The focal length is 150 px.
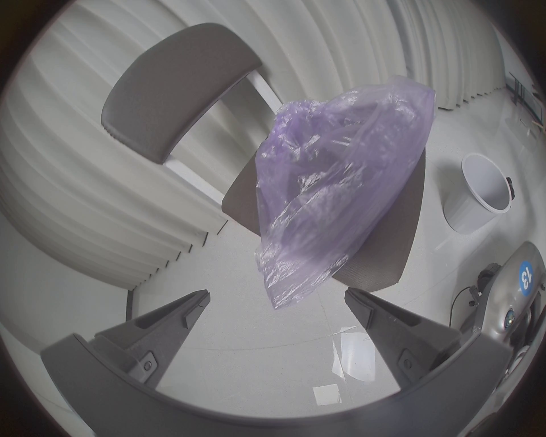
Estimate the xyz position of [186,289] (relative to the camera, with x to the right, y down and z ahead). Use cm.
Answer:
(-64.1, 52.5, 94.4)

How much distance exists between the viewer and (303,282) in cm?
14.9

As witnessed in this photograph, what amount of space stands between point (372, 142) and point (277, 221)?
0.525 feet

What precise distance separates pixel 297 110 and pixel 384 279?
32.0 cm

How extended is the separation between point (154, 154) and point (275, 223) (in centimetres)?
27.4

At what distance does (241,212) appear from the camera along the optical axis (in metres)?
0.30

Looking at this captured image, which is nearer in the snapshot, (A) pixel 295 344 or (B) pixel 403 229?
(B) pixel 403 229

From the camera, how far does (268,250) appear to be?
186 millimetres

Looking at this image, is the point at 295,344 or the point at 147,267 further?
the point at 147,267

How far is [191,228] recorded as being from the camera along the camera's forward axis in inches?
36.79

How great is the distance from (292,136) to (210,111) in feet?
1.45

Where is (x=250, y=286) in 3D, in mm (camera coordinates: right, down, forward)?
(-111, 338, 704)

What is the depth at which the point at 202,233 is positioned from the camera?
39.81 inches

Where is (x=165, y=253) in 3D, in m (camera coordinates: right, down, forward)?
(-0.907, 0.289, 1.069)

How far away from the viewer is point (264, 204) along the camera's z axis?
21.7cm

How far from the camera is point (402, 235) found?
0.444ft

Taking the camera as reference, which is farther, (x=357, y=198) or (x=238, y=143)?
(x=238, y=143)

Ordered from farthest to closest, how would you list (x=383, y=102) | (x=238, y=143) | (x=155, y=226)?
1. (x=155, y=226)
2. (x=238, y=143)
3. (x=383, y=102)

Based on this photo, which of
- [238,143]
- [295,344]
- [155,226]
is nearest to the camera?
[295,344]

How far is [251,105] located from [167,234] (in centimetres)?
89.0

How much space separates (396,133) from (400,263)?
0.16 metres

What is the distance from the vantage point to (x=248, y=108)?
1.373 feet

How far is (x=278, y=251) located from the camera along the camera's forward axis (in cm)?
17.6
